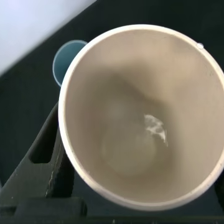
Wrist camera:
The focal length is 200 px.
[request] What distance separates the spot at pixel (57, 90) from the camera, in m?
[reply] 0.416
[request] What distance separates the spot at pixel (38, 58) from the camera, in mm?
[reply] 438
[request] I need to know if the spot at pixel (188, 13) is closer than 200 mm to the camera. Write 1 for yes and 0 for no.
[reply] 0
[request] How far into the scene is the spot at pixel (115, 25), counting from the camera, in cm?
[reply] 37.4
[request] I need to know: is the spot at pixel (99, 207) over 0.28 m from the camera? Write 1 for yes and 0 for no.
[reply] 1
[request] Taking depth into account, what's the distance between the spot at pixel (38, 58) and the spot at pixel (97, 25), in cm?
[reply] 15.0
